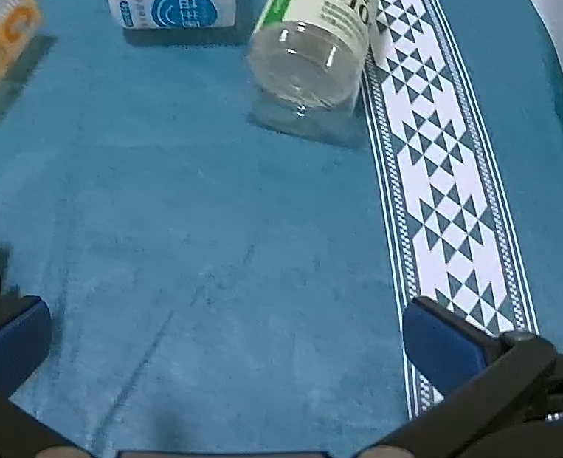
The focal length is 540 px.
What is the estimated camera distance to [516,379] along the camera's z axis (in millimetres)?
78

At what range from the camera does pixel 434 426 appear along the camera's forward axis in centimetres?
6.8

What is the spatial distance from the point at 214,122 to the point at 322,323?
12.7 centimetres

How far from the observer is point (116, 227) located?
0.27m

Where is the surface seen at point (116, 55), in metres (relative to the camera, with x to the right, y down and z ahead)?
(-0.103, -0.109, 0.324)

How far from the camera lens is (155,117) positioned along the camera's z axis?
302mm

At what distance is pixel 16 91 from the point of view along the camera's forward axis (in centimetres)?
31.2

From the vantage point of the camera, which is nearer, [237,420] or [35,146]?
[237,420]

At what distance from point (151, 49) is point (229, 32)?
51mm

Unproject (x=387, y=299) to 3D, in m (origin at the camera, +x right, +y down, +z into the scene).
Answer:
(0.050, 0.034, 0.257)

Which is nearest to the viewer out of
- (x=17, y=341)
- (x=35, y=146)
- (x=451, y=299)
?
(x=17, y=341)

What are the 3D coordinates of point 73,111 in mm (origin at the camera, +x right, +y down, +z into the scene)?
(-123, -68, 304)

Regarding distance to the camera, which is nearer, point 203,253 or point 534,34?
point 203,253

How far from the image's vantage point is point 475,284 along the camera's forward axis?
0.26 metres

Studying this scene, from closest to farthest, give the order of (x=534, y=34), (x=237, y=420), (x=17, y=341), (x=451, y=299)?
(x=17, y=341), (x=237, y=420), (x=451, y=299), (x=534, y=34)

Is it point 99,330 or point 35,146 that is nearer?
point 99,330

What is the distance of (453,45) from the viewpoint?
32.9 centimetres

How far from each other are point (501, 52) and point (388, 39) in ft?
0.25

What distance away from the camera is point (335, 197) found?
28.1 cm

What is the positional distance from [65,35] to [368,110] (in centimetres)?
20.6

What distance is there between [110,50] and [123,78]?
0.03 m

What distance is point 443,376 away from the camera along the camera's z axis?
0.385 ft

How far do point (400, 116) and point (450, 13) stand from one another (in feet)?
0.34
